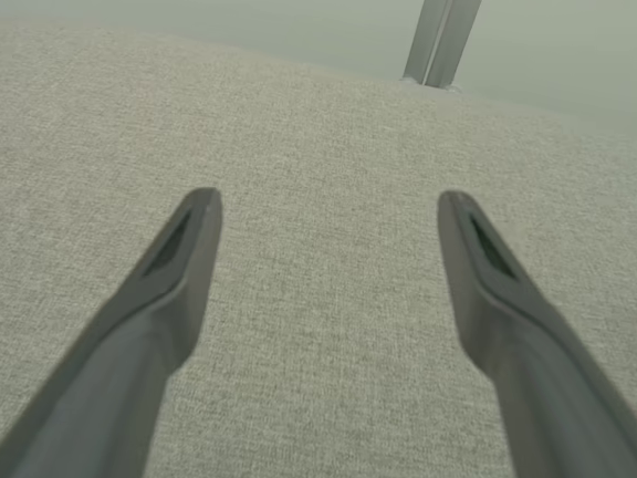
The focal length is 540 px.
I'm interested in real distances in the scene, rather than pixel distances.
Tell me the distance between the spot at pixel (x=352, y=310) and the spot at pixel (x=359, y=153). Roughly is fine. My estimate is 0.13 metres.
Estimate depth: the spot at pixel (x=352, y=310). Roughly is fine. Roughly 0.24 metres from the viewpoint.
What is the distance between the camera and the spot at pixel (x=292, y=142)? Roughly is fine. Somewhere near 0.33 metres.
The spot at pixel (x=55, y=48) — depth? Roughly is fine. That's 0.40 metres.
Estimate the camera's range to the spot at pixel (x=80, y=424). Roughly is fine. Depth: 0.07 metres.
